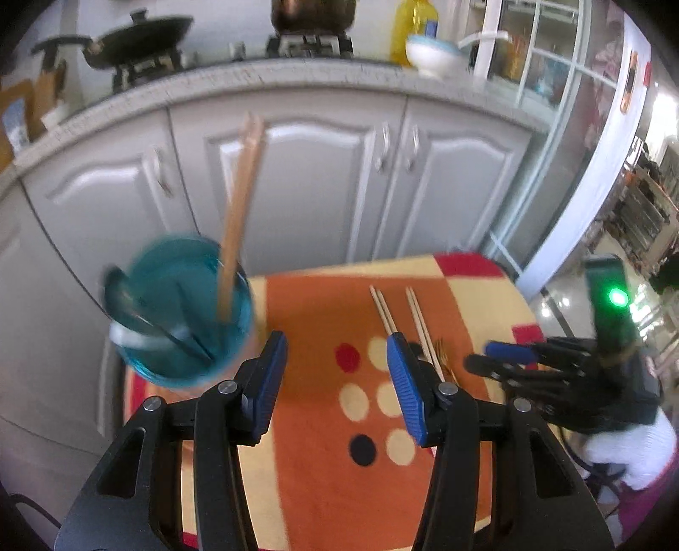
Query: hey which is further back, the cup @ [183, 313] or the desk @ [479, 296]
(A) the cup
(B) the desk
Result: (B) the desk
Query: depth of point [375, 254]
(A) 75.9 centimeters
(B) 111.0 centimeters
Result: (A) 75.9 centimeters
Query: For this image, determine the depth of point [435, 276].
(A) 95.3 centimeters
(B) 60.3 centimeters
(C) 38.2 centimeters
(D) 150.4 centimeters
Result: (C) 38.2 centimeters
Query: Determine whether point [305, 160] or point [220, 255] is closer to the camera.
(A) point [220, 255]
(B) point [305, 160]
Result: (A) point [220, 255]
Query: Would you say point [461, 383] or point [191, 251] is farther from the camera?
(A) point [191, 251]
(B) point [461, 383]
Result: (B) point [461, 383]
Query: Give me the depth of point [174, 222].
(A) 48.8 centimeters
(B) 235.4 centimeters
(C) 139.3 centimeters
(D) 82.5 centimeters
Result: (A) 48.8 centimeters
